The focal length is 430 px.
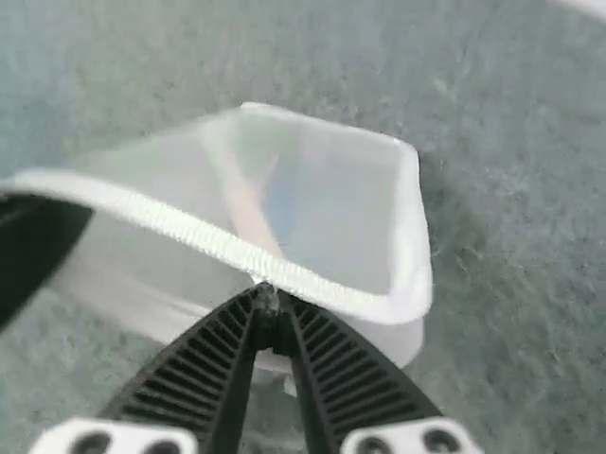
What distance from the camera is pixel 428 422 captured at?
0.079 metres

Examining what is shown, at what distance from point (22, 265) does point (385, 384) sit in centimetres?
14.2

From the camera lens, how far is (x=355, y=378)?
94 mm

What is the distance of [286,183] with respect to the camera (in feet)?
0.730

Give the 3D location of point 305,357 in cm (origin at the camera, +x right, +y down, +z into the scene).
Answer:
(-0.1, 3.1, 10.2)

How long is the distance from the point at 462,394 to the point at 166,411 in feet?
0.582

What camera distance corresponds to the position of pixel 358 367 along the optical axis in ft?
0.318

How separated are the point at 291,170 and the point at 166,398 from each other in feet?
0.515

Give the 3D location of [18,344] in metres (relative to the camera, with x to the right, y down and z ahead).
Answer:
(-0.182, 0.073, 0.264)

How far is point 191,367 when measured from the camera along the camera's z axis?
0.095 metres

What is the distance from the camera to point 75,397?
25.2 centimetres

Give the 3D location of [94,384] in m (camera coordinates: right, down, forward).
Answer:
(-0.128, 0.093, 0.253)

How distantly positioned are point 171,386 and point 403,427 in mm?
47

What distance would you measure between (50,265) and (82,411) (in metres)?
0.131

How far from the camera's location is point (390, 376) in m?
0.094

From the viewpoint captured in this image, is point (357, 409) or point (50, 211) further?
point (50, 211)

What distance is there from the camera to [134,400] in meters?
0.085

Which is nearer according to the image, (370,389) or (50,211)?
(370,389)

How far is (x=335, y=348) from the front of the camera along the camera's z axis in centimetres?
10.3
